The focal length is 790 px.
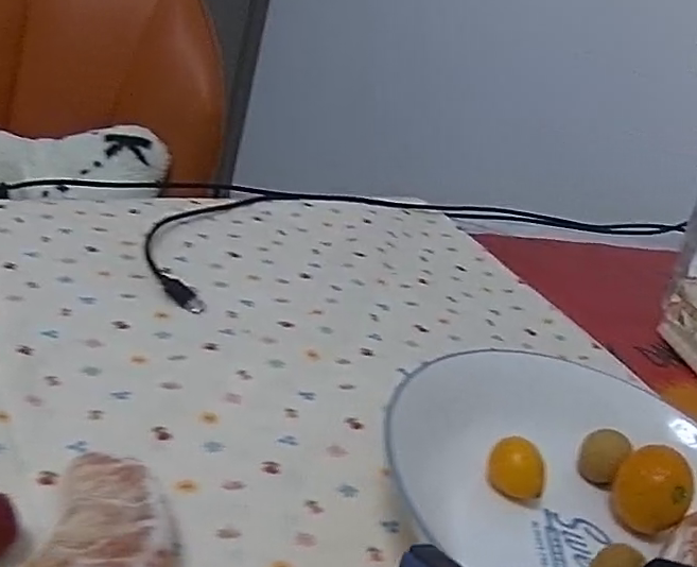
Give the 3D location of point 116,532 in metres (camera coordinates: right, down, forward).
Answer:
(-0.071, 0.077, 0.229)

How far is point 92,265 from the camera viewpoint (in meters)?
0.424

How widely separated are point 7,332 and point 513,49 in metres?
1.057

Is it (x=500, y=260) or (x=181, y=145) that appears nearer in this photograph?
(x=500, y=260)

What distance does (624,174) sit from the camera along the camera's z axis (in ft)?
3.495

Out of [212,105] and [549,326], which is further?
[212,105]

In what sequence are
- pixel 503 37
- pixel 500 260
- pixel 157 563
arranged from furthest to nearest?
1. pixel 503 37
2. pixel 500 260
3. pixel 157 563

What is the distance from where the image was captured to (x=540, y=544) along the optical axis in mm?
306

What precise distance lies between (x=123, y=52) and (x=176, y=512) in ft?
2.168

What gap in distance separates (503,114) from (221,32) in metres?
0.828

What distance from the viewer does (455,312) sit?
50.3 cm

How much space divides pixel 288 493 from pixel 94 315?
0.145 m

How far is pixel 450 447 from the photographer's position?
0.328 metres

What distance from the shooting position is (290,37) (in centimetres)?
173.4

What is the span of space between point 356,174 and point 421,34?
319 millimetres

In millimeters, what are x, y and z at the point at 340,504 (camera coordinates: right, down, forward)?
(-2, 86, 301)

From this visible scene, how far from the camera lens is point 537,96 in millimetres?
1190

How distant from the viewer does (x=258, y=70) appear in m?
1.857

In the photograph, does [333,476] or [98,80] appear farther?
[98,80]

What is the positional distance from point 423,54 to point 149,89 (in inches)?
28.11

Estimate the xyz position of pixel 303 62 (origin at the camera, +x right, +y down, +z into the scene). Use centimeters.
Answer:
(-8.5, -48.6, 169.5)

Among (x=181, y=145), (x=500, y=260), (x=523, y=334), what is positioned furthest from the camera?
(x=181, y=145)

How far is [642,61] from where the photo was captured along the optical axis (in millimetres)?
1024
